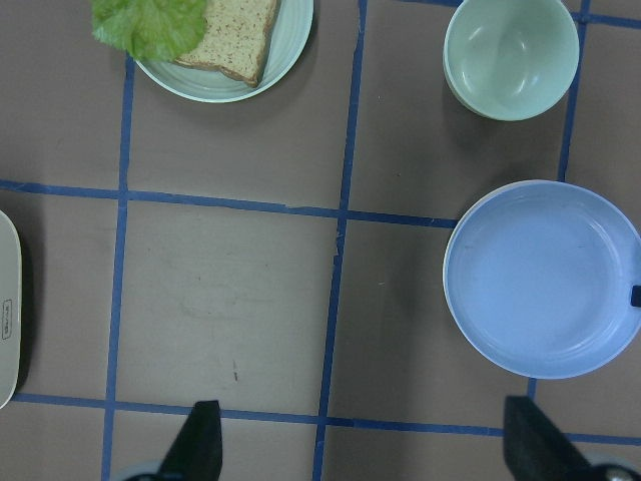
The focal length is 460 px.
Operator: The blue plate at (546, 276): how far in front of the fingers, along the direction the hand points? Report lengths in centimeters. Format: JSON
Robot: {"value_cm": 36.5}
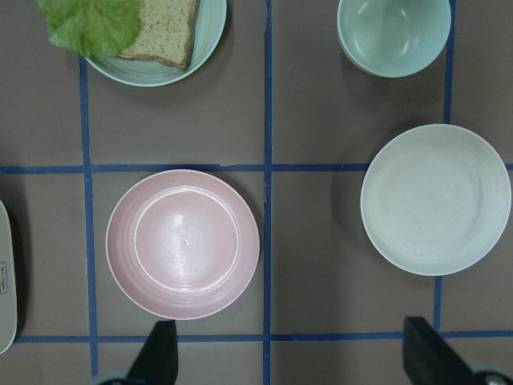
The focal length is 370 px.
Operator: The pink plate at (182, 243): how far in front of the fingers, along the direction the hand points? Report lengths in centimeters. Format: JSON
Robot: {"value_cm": 34.5}
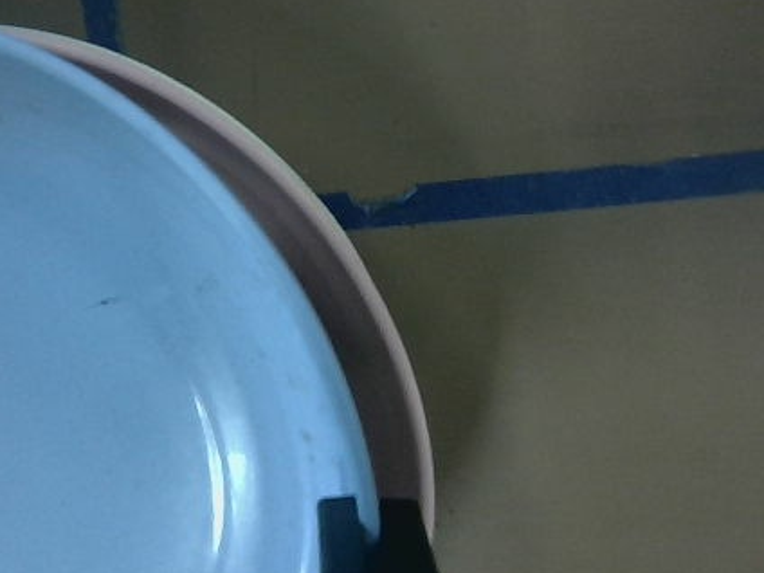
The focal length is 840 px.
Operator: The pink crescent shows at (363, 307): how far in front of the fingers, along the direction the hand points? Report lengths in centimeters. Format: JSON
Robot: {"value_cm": 4.1}
